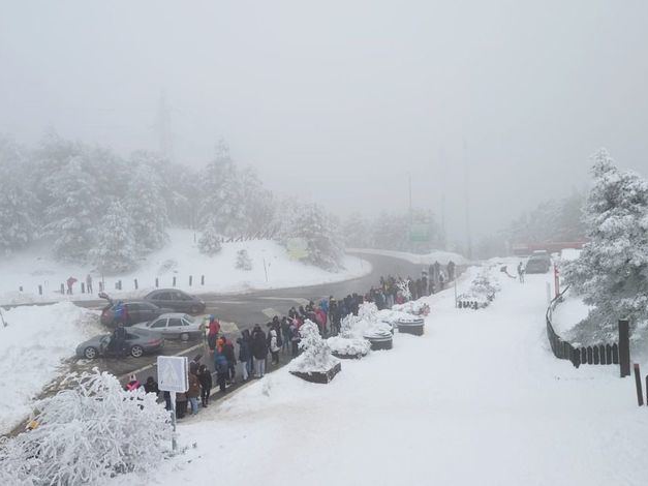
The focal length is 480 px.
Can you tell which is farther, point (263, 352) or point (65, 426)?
point (263, 352)

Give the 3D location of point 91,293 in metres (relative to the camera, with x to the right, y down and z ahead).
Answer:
(-17.83, 3.86, 35.55)

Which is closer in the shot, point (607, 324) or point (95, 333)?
point (607, 324)

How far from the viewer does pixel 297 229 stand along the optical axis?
49.2 metres

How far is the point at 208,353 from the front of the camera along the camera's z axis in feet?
59.1

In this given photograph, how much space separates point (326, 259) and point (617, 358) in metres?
37.7

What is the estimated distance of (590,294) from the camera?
1380cm

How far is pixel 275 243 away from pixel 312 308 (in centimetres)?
3077

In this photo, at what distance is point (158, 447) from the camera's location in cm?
768

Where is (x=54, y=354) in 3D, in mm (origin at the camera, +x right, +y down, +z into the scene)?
(-10224, 4220, 17451)

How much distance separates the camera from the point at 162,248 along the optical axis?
47.3 m

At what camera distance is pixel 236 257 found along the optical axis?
44347mm

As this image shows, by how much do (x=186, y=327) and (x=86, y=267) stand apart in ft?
96.7

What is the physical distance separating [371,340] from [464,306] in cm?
925

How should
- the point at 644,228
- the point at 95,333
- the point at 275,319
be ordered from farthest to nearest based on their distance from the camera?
the point at 95,333, the point at 275,319, the point at 644,228

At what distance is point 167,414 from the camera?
781cm

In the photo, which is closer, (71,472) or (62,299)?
(71,472)

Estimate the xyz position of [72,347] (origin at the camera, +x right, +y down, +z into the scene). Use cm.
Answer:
(-999, 418, 1838)

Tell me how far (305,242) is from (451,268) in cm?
1554

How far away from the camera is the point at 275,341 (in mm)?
15870

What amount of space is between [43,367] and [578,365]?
16617mm

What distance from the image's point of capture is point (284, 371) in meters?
13.5

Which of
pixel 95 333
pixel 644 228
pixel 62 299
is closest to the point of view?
pixel 644 228
